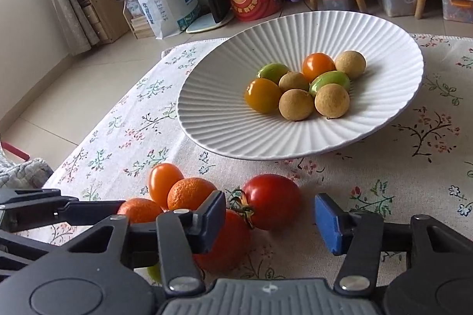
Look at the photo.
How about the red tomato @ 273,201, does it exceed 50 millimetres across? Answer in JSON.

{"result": false}

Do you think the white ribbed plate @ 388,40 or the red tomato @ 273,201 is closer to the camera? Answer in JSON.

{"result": "red tomato"}

